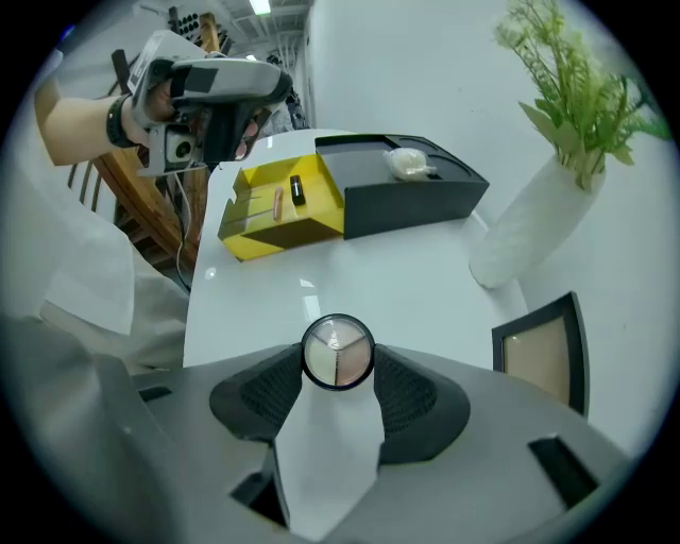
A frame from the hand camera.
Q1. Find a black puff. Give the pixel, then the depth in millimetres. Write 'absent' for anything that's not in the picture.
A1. absent

Q2. Determine whether the wrapped pale puff is positioned at a distance of less than 300 mm from the camera. (yes/no)
Write 'absent' for anything that's not in the picture.
A2. yes

Q3. what is distance of the surface at x=350, y=228 to the camera
I need it in millimetres. Number only.
A3. 207

Q4. Tell me how far into the scene the open yellow box sits, measured from the camera. I need it in millimetres. Number only. Write 'absent' for anything that's not in the picture.
A4. 262

Q5. Which is further into the scene, the surface at x=199, y=225 or the surface at x=226, y=219?
A5. surface at x=199, y=225

Q6. distance camera the white table at x=320, y=281
I need it in millimetres. Number only. Write 'absent' for anything that's not in the picture.
A6. 192

